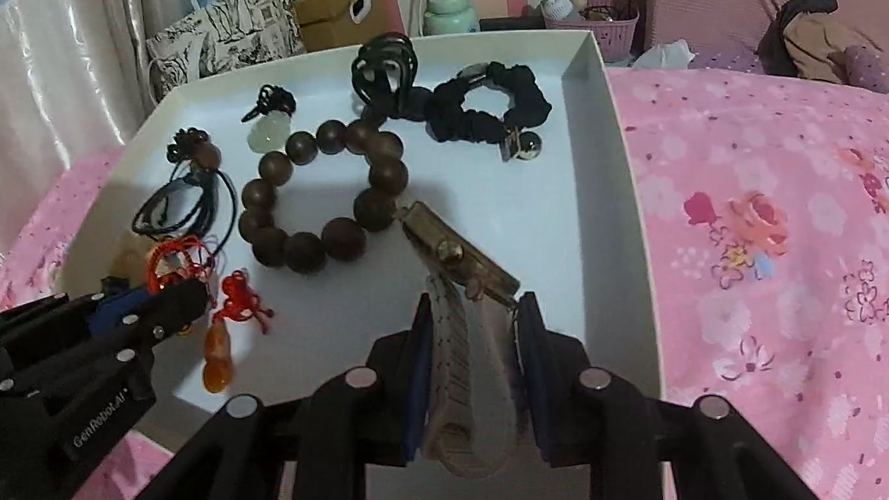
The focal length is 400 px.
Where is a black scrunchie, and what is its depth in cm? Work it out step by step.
Location: (450, 122)
Edge pixels: (431, 132), (535, 82)
Span in pixels = sqrt((535 - 431)**2 + (132 - 82)**2) = 115 px
Real span ~ 6.2 cm
Depth = focal length * real span / span in pixels = 400 * 6.2 / 115 = 21.6 cm
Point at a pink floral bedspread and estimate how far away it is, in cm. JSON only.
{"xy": [818, 227], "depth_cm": 14.2}
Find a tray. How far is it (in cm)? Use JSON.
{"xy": [559, 219], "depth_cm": 17.5}
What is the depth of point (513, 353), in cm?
9.7
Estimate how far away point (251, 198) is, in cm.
18.6
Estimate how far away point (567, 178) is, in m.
0.189
